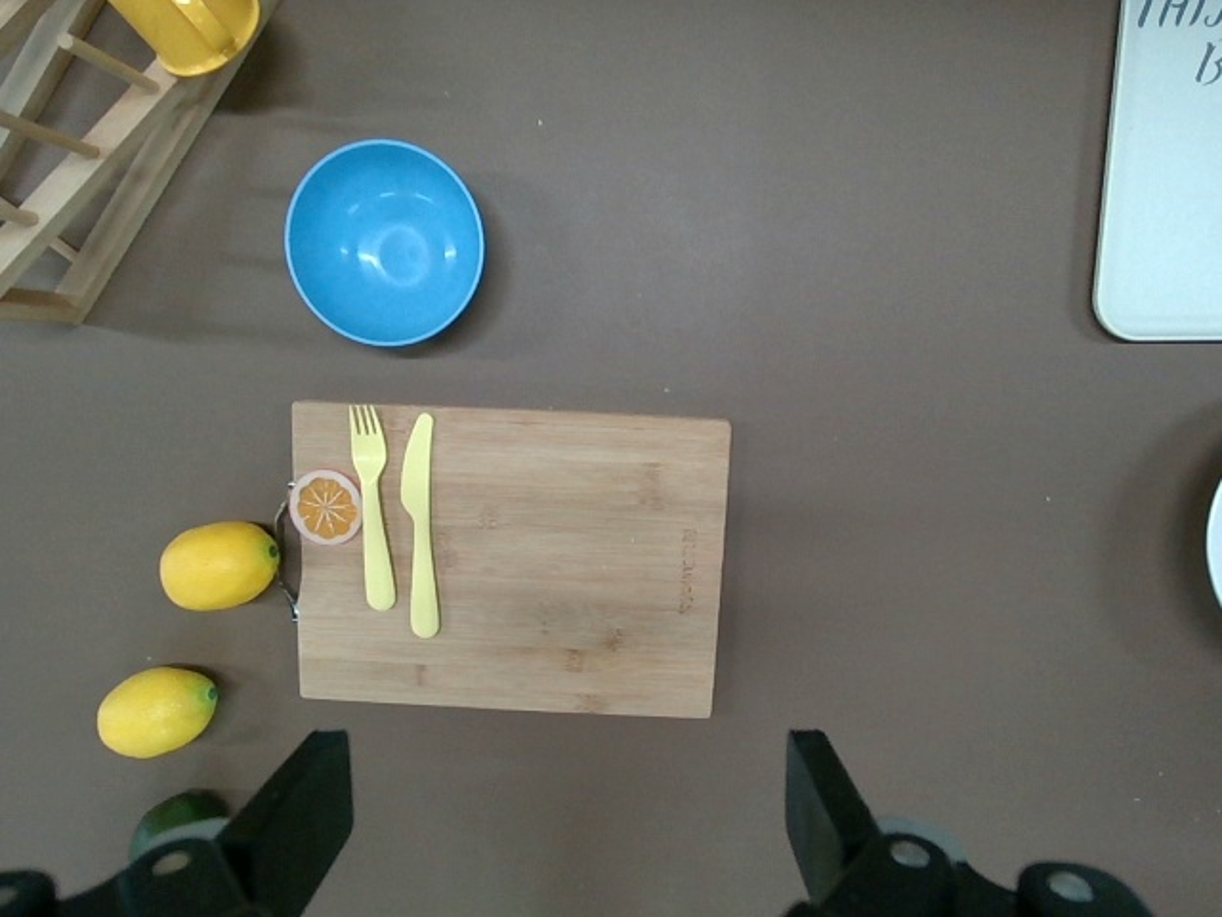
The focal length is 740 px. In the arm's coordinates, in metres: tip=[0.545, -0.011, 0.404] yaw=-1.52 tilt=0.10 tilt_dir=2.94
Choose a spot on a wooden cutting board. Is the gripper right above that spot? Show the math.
Wooden cutting board: pixel (579, 524)
Going straight down, the gripper lands at: (617, 451)
Offset right in the image ~ -0.030 m
Offset up in the image ~ -0.056 m
Image right, in the arm's axes = (cos(yaw), sin(yaw)) = (cos(-1.52), sin(-1.52)) = (0.051, -0.999)
Image up, in the arm's axes = (-sin(yaw), cos(yaw)) = (0.999, 0.051)
Move = offset right * image right + offset up * image up = -0.030 * (0.051, -0.999) + (-0.056) * (0.999, 0.051) = (-0.057, 0.027) m
Target = tip + move = (0.545, -0.011) + (-0.057, 0.027) = (0.488, 0.016) m
Length of the move = sqrt((-0.057)**2 + 0.027**2) = 0.063 m
Lined up (within 0.02 m)? 0.063 >= 0.02, so no
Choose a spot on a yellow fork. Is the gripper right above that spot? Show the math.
Yellow fork: pixel (363, 419)
Going straight down, the gripper lands at: (617, 451)
Offset right in the image ~ -0.188 m
Offset up in the image ~ 0.028 m
Image right, in the arm's axes = (cos(yaw), sin(yaw)) = (cos(-1.52), sin(-1.52)) = (0.051, -0.999)
Image up, in the arm's axes = (-sin(yaw), cos(yaw)) = (0.999, 0.051)
Move = offset right * image right + offset up * image up = -0.188 * (0.051, -0.999) + 0.028 * (0.999, 0.051) = (0.018, 0.189) m
Target = tip + move = (0.545, -0.011) + (0.018, 0.189) = (0.563, 0.178) m
Length of the move = sqrt(0.018**2 + 0.189**2) = 0.190 m
Lined up (within 0.02 m)? 0.190 >= 0.02, so no
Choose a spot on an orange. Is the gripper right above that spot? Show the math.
Orange: pixel (325, 501)
Going straight down, the gripper lands at: (617, 451)
Offset right in the image ~ -0.221 m
Offset up in the image ~ -0.034 m
Image right, in the arm's axes = (cos(yaw), sin(yaw)) = (cos(-1.52), sin(-1.52)) = (0.051, -0.999)
Image up, in the arm's axes = (-sin(yaw), cos(yaw)) = (0.999, 0.051)
Move = offset right * image right + offset up * image up = -0.221 * (0.051, -0.999) + (-0.034) * (0.999, 0.051) = (-0.045, 0.219) m
Target = tip + move = (0.545, -0.011) + (-0.045, 0.219) = (0.500, 0.208) m
Length of the move = sqrt((-0.045)**2 + 0.219**2) = 0.224 m
Lined up (within 0.02 m)? 0.224 >= 0.02, so no
